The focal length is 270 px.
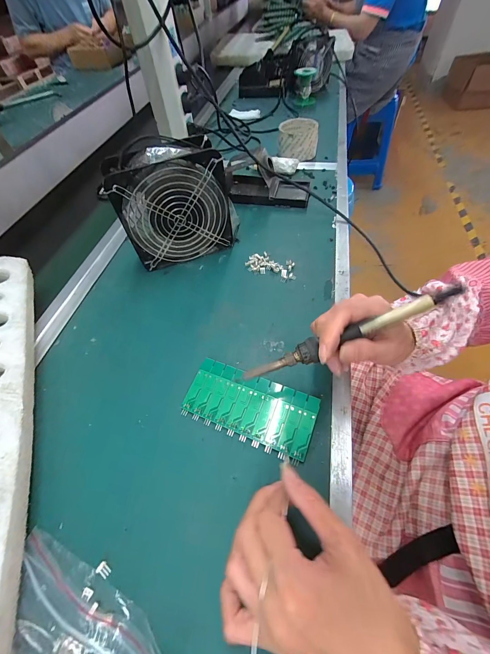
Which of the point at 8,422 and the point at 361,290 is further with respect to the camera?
the point at 361,290

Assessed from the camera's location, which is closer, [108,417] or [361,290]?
[108,417]

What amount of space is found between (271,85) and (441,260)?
1753 mm

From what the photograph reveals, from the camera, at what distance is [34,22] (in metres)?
1.441

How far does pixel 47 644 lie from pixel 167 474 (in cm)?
13.6

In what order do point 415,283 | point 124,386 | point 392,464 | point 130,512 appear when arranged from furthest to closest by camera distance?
point 415,283 → point 392,464 → point 124,386 → point 130,512

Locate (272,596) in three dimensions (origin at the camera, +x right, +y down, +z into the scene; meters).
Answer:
(0.016, 0.160, 0.159)

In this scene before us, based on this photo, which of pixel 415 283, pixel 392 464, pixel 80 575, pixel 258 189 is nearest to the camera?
pixel 80 575

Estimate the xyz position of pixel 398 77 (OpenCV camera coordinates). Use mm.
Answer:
(826, -1343, 1435)

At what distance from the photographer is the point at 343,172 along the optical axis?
21.52 inches

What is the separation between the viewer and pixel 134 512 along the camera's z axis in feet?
0.864

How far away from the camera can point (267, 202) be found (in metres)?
0.502

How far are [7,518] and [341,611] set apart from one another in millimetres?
259

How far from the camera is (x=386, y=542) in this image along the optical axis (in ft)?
1.032

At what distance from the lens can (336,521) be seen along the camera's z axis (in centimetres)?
18.4

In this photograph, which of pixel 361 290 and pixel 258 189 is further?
pixel 361 290

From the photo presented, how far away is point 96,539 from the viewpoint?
0.785 feet

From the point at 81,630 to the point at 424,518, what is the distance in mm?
356

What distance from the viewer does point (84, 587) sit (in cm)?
21.7

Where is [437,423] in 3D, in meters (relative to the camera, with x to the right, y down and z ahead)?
(0.258, 0.129, 0.358)

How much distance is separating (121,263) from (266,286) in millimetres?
232

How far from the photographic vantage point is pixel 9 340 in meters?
0.312

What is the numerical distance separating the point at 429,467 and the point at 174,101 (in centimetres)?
73.8
